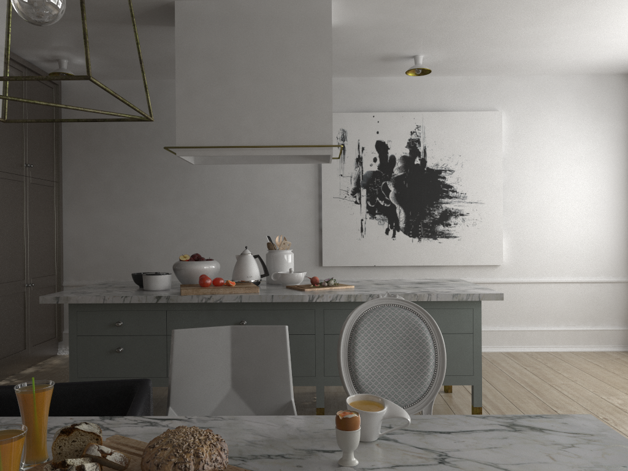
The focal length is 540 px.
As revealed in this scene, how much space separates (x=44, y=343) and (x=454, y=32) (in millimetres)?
3941

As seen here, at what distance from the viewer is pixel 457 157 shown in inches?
183

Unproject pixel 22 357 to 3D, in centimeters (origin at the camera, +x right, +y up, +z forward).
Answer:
(-222, -93, 415)

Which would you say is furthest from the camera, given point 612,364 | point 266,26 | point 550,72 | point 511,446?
point 550,72

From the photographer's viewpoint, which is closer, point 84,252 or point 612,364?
point 612,364

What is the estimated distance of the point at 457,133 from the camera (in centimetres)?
465

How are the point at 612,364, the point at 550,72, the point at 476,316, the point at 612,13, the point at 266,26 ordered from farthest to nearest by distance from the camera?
the point at 550,72 → the point at 612,364 → the point at 612,13 → the point at 266,26 → the point at 476,316

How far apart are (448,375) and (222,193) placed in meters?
2.63

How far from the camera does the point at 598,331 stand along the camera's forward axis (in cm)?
467

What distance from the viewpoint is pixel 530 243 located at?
469cm

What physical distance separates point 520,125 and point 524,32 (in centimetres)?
116

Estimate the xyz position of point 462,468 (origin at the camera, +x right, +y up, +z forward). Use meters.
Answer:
(0.29, -0.45, 1.05)

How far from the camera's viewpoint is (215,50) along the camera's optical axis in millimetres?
3121

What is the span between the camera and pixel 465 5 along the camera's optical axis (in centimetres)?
322

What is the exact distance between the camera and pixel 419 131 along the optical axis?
4.65 m

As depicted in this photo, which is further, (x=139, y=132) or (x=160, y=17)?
(x=139, y=132)

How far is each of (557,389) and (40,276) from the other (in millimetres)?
3951

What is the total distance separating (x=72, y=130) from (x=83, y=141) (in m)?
0.13

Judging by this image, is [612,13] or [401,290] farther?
[612,13]

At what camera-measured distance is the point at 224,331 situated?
68.7 inches

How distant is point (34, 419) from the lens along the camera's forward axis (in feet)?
3.39

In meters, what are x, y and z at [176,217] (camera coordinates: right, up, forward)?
(-1.19, 0.16, 4.72)

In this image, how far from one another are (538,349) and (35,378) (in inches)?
157
